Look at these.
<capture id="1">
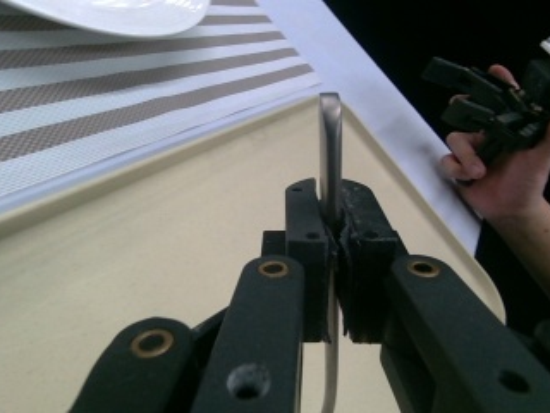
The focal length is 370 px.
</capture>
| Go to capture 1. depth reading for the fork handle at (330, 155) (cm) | 8 |
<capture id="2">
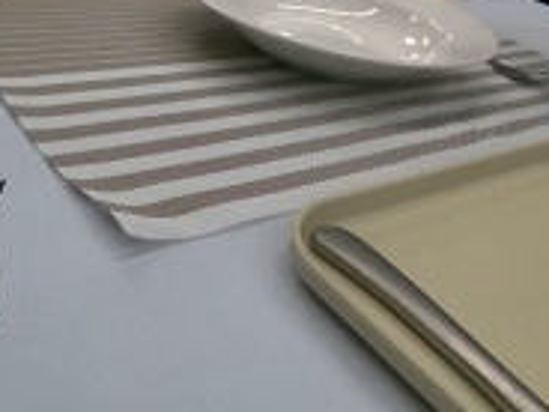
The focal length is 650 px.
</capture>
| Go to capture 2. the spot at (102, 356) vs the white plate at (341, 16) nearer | spot at (102, 356) |
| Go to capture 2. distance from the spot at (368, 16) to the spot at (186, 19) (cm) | 14 |
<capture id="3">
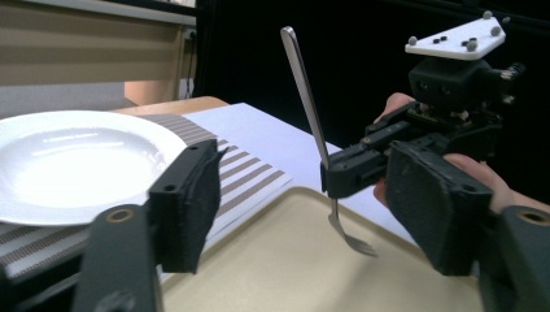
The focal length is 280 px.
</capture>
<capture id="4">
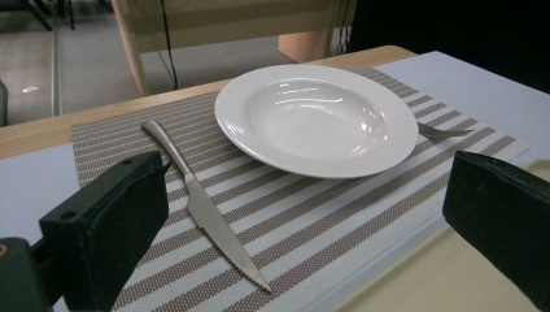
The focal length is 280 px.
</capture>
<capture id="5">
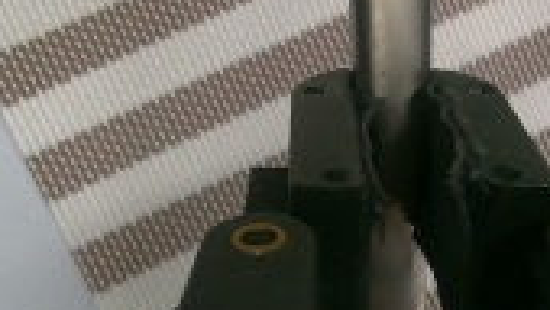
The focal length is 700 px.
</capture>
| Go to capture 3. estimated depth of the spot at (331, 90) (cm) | 113 |
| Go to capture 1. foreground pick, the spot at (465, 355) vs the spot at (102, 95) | spot at (465, 355) |
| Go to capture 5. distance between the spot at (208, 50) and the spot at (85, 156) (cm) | 4 |
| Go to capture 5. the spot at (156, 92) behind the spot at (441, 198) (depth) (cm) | 7 |
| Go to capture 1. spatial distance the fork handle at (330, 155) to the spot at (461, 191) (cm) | 43 |
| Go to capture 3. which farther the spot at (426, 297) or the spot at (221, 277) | spot at (426, 297) |
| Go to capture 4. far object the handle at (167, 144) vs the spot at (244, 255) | handle at (167, 144) |
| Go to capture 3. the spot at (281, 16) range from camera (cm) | 120 |
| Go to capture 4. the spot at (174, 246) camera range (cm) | 21 |
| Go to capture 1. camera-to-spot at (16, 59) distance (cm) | 19 |
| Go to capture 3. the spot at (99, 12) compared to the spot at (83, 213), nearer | spot at (83, 213) |
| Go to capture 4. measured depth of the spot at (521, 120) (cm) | 38 |
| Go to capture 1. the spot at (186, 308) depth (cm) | 17 |
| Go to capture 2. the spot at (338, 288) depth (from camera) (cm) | 21 |
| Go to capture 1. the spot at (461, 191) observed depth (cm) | 46 |
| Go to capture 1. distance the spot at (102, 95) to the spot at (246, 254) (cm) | 12 |
